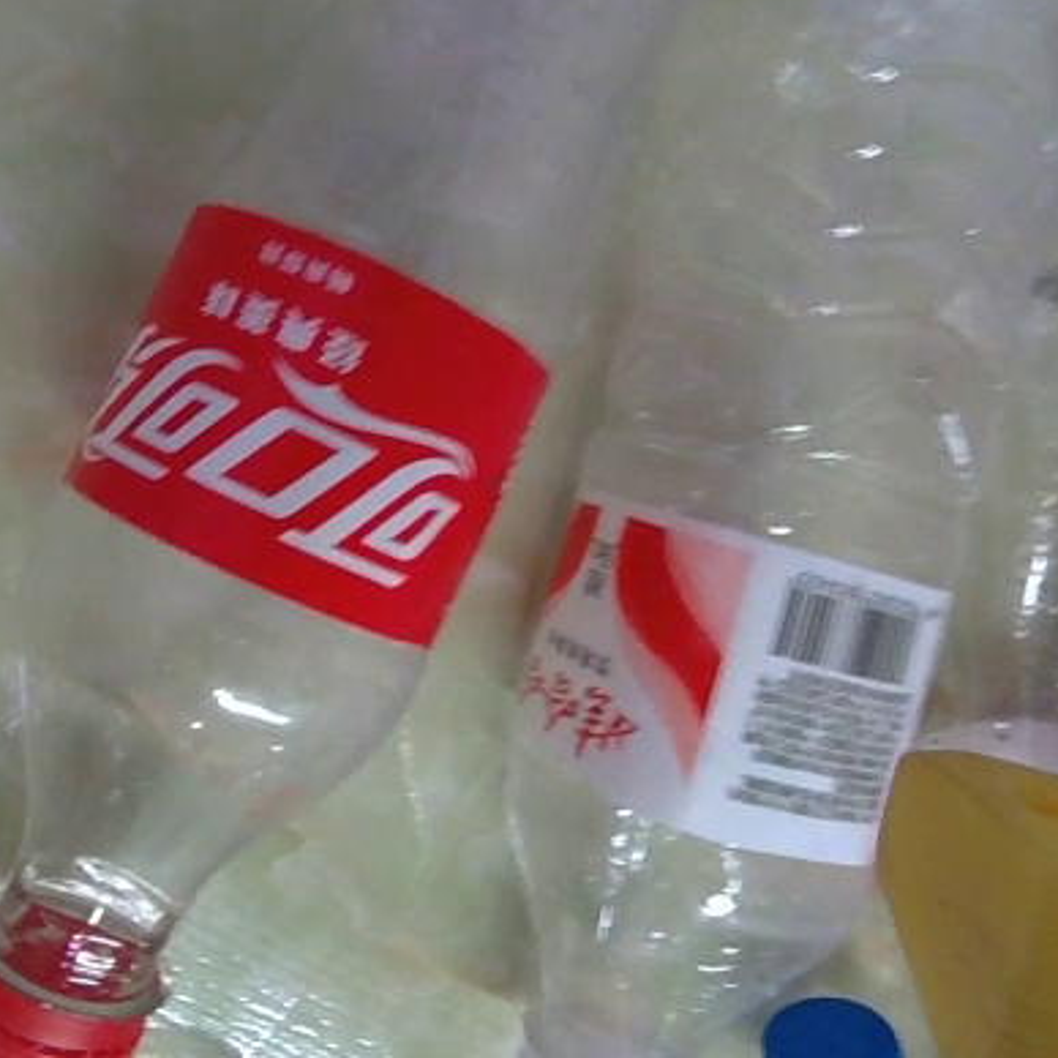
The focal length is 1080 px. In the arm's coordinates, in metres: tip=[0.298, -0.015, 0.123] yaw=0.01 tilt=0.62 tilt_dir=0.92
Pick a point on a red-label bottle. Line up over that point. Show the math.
Red-label bottle: at (306, 432)
Going straight down, the gripper lands at: (283, 620)
Error right in the picture ≈ 0.003 m
Error up in the picture ≈ 0.024 m
Picture right, in the arm's axes = (cos(yaw), sin(yaw)) = (cos(0.01), sin(0.01)) = (1.000, 0.010)
Picture up, in the arm's axes = (-sin(yaw), cos(yaw)) = (-0.010, 1.000)
Move = error right * picture right + error up * picture up = 0.003 * (1.000, 0.010) + 0.024 * (-0.010, 1.000) = (0.003, 0.024) m
Goal = tip + move = (0.298, -0.015) + (0.003, 0.024) = (0.301, 0.009) m
Length of the move = sqrt(0.003^2 + 0.024^2) = 0.024 m
Lined up before moving (within 0.02 m)? 0.024 >= 0.02, so no
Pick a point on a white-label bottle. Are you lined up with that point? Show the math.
White-label bottle: at (756, 663)
Going straight down, the gripper lands at: (283, 620)
Error right in the picture ≈ 0.078 m
Error up in the picture ≈ -0.014 m
Picture right, in the arm's axes = (cos(yaw), sin(yaw)) = (cos(0.01), sin(0.01)) = (1.000, 0.010)
Picture up, in the arm's axes = (-sin(yaw), cos(yaw)) = (-0.010, 1.000)
Move = error right * picture right + error up * picture up = 0.078 * (1.000, 0.010) + (-0.014) * (-0.010, 1.000) = (0.078, -0.013) m
Goal = tip + move = (0.298, -0.015) + (0.078, -0.013) = (0.376, -0.028) m
Length of the move = sqrt(0.078^2 + (-0.013)^2) = 0.079 m
Lined up (within 0.02 m)? 0.079 >= 0.02, so no
